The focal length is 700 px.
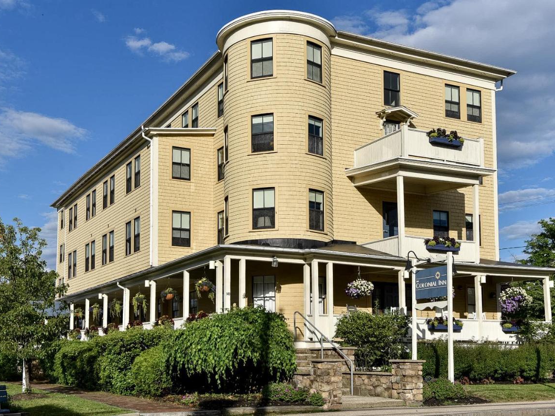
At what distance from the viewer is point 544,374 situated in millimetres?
26066

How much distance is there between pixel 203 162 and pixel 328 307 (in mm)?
10553

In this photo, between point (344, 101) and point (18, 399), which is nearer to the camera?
point (18, 399)

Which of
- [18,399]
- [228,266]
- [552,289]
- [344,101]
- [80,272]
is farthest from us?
[80,272]

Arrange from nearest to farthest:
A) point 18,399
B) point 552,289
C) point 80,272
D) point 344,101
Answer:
point 18,399
point 344,101
point 552,289
point 80,272

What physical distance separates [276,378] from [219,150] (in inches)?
581

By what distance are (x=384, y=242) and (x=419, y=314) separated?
3311 millimetres

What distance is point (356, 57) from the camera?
103 ft

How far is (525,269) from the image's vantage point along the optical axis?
30.4m

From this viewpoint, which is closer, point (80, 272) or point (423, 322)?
point (423, 322)

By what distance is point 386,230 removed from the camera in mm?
31244

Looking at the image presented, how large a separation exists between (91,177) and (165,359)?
24.9 m

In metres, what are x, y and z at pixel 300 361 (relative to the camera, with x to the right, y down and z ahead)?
(0.73, 4.91, 22.39)

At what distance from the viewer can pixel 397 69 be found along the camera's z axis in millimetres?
32646

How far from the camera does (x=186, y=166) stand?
1271 inches

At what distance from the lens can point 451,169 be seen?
95.9 ft

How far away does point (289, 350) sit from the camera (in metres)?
19.5

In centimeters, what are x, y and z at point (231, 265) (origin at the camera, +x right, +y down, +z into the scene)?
(-184, 230, 2777)

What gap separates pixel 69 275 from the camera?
47.5m

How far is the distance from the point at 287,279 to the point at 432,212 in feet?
28.3

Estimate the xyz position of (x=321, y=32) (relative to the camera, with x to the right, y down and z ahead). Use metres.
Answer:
(1.89, -7.46, 29.78)

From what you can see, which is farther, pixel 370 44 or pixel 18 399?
pixel 370 44

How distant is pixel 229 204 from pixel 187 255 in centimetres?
367
